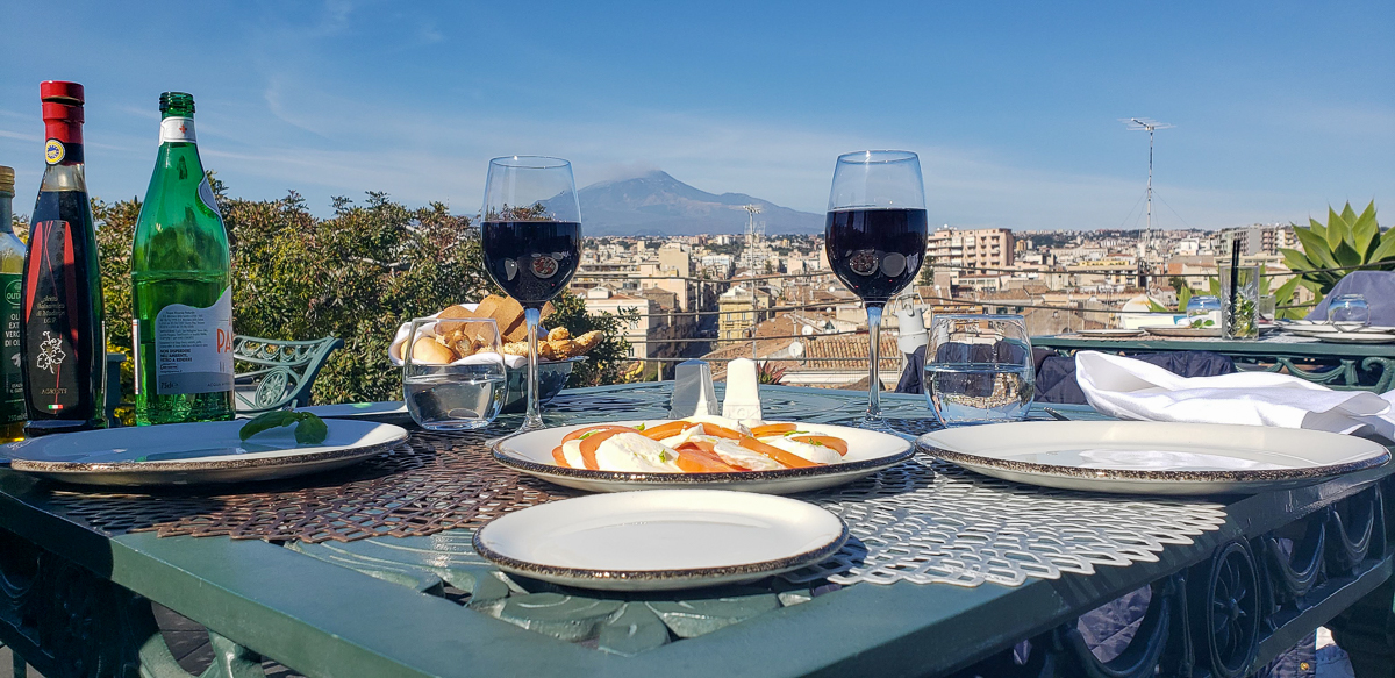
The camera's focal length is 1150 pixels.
So is the empty white plate at (662, 540) further from the camera than 30 in, would you say?
A. No
B. Yes
A
Now find how far the white plate at (766, 483) is from the green glass bottle at (181, 285).
A. 39.3 in
B. 23.3 in
B
What depth would a depth sensor at the camera report for the spot at pixel (144, 484)?
A. 30.5 in
B. 63.9 in
A
The dark bottle of balsamic vinegar at (63, 282) is how far from the camera?
A. 66.3 in
B. 38.6 in
B
Where along the depth axis is the wine glass at (877, 240), counting from the camera?
A. 25.2 in
B. 40.8 in
B
Between the white plate at (766, 483) and the green glass bottle at (181, 285), which is at greater depth?
A. the green glass bottle
B. the white plate
A
From this vantage point, how far off is the spot at pixel (186, 372)?
A. 20.0 in
B. 5.6 in
C. 10.5 in
D. 38.0 in
D
